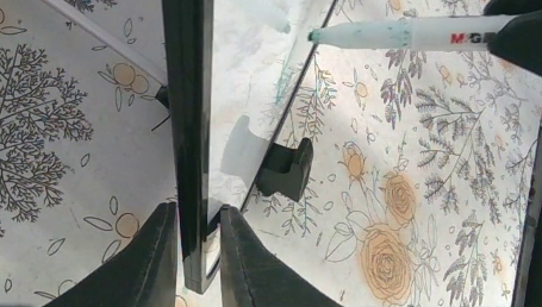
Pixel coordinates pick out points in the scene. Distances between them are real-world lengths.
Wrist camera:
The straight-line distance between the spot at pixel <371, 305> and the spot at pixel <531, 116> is 273 millimeters.
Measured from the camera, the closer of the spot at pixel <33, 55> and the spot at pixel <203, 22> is the spot at pixel <203, 22>.
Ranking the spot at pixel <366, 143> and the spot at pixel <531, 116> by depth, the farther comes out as the spot at pixel <531, 116>.
